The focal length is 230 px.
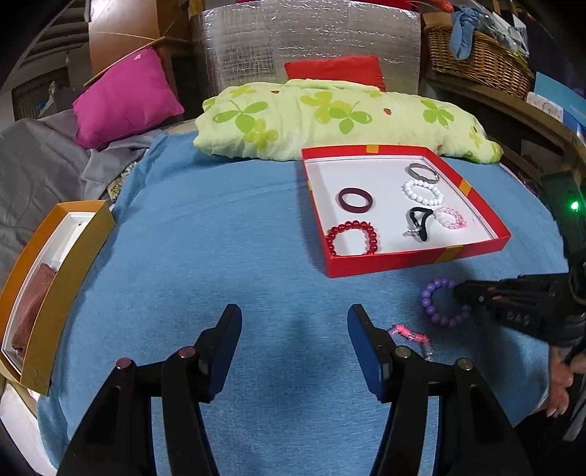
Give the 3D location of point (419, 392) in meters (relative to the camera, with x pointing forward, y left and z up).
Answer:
(0.051, -0.040, -0.044)

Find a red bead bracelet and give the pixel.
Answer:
(352, 238)

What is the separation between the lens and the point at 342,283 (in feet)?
0.696

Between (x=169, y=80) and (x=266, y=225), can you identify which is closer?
(x=266, y=225)

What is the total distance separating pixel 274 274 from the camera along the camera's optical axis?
0.226m

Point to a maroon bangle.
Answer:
(356, 200)

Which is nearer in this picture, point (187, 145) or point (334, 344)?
point (334, 344)

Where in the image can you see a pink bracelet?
(451, 217)

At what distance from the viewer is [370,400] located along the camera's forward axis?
0.138m

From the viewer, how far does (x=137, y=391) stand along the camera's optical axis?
54mm

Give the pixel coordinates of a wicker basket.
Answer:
[476, 55]

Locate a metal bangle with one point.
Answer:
[424, 171]

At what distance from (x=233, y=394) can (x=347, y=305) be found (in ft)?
0.414

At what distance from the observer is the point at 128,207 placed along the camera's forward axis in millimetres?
366

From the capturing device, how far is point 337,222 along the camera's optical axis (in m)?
0.269

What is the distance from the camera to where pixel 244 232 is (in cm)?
27.5

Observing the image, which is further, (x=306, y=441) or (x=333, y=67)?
(x=333, y=67)

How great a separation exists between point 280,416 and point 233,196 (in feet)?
0.997

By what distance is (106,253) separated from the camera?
0.282 meters

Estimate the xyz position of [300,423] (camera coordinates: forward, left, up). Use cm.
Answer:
(13.2, -0.6, -12.8)

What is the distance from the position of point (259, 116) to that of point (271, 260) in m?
0.308

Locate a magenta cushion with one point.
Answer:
[125,95]

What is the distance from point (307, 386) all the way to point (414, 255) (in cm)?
15.6
